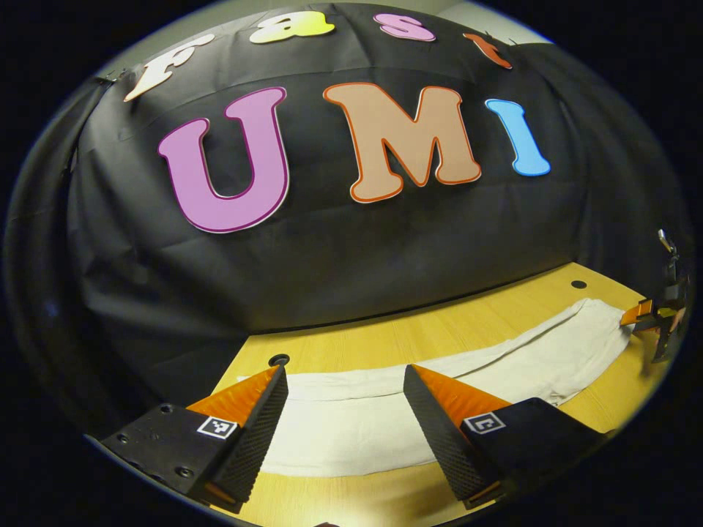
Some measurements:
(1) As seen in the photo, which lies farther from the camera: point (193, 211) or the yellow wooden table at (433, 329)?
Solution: The yellow wooden table at (433, 329).
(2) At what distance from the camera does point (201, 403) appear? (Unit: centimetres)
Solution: Around 7.5 cm.
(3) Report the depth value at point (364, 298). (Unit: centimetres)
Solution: Around 53.6 cm.
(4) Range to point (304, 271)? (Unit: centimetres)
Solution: Around 49.1 cm.
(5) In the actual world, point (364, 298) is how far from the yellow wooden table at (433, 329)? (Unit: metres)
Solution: Around 0.185 m.
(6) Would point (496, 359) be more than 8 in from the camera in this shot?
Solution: Yes.
